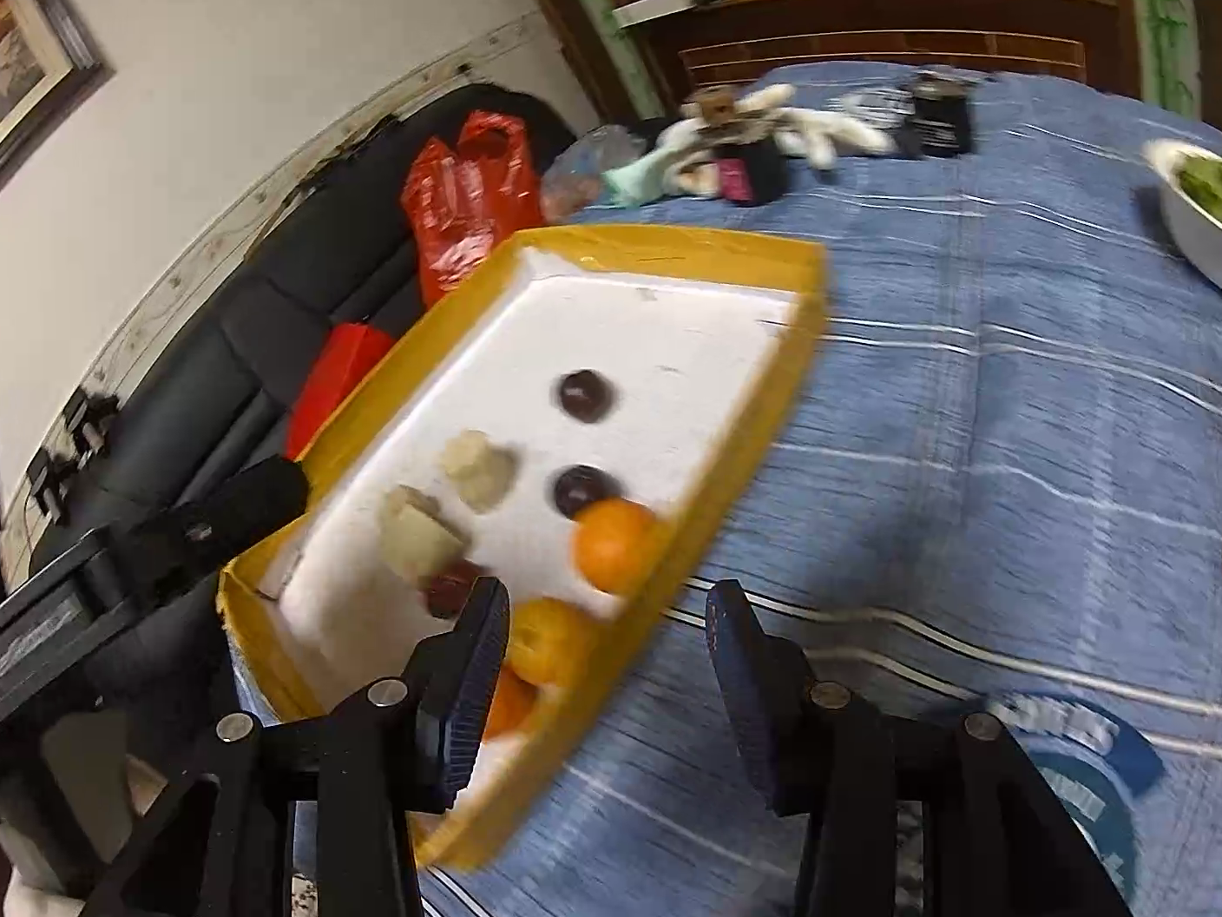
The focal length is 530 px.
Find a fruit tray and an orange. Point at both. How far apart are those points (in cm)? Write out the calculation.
Fruit tray: at (700, 329), depth ≈ 28.0 cm
Orange: at (614, 529), depth ≈ 19.0 cm
Gap in the image plane ≈ 10.6 cm
Depth gap = 28.0 - 19.0 = 9.0 cm
Straight-line distance = √(gap in the image plane² + depth gap²) = √(10.6² + 9.0²) = 13.9 cm
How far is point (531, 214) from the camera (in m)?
0.80
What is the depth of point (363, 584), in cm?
25.7
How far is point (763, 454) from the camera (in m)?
0.21
